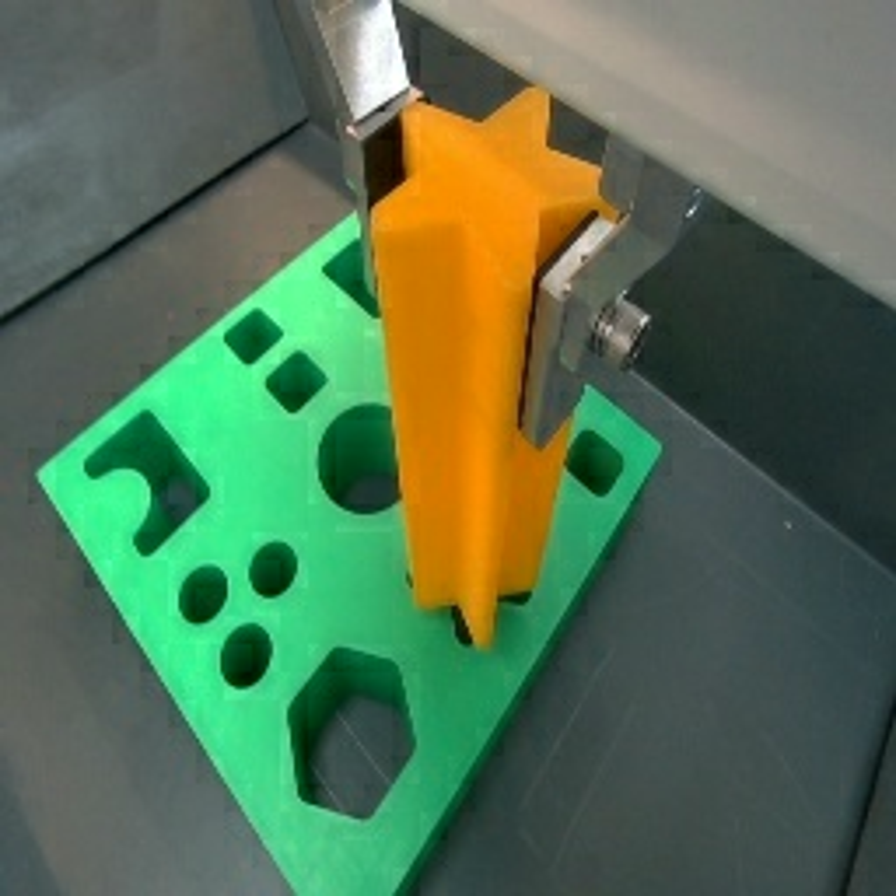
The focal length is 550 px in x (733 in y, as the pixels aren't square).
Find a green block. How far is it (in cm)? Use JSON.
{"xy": [229, 509], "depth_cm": 26.7}
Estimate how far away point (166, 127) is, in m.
0.444
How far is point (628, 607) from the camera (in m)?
0.304
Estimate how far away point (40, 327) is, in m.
0.386
